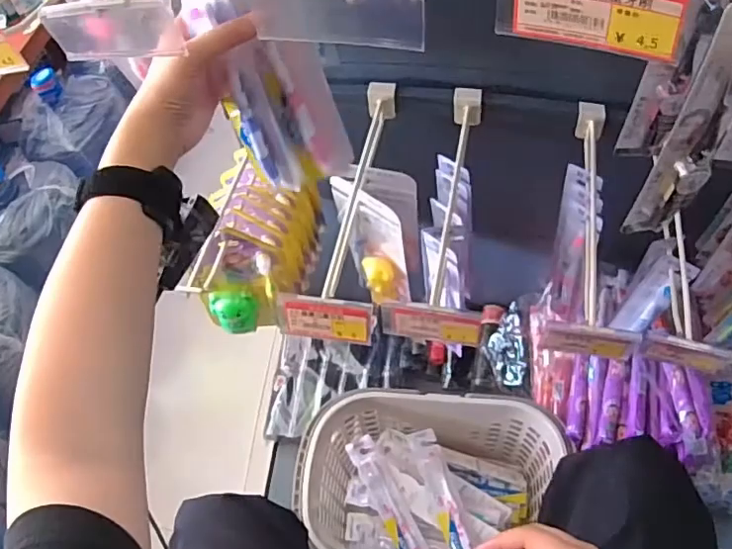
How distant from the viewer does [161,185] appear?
14.60 inches

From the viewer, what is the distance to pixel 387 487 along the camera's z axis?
2.794 feet

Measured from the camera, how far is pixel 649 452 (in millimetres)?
552

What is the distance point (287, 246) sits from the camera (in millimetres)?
640

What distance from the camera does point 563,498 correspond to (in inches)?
23.56

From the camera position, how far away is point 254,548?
1.763ft

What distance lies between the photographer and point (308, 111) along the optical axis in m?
0.459

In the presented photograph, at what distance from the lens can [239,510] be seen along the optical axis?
22.73 inches
